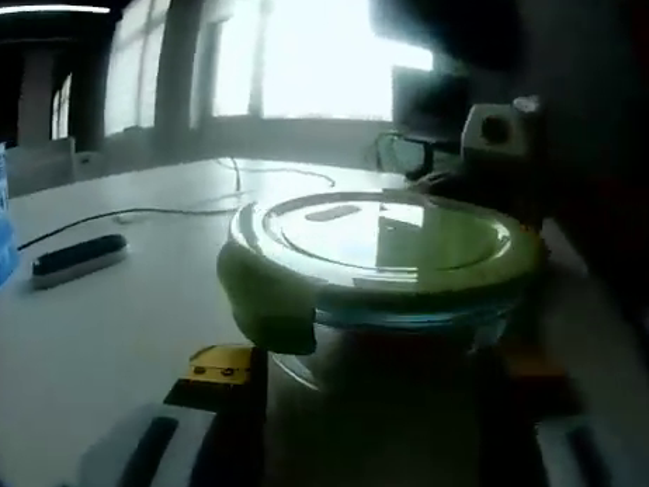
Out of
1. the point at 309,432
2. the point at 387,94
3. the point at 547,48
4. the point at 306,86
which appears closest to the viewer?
the point at 309,432

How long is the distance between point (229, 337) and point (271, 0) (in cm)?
208.3

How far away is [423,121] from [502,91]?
1.202 ft

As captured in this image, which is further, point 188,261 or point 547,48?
point 547,48

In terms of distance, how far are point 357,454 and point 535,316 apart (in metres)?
0.17

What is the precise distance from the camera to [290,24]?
143.5 centimetres

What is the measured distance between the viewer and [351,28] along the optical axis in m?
1.26

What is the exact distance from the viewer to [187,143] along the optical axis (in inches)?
83.17

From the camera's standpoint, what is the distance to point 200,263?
0.26 m

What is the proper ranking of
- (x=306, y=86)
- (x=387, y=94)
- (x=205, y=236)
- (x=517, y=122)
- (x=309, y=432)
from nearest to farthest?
(x=309, y=432) < (x=517, y=122) < (x=205, y=236) < (x=387, y=94) < (x=306, y=86)

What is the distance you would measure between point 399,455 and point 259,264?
0.09 meters

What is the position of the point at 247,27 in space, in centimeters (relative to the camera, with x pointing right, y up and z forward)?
(-59.0, 144.3, 158.9)

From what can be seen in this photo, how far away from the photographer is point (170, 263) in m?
0.26

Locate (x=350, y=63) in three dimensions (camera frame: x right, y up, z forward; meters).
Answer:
(0.107, 0.931, 1.339)

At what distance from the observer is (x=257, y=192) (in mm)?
557

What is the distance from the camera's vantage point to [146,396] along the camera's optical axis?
115mm

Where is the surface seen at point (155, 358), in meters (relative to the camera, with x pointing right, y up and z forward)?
(-0.099, -0.067, 0.142)

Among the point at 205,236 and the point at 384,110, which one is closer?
the point at 205,236

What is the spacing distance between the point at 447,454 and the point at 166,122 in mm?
2820

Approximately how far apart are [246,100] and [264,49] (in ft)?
1.17

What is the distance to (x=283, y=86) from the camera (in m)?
1.58

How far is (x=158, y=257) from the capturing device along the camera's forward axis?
0.873ft

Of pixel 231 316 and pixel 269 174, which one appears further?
pixel 269 174
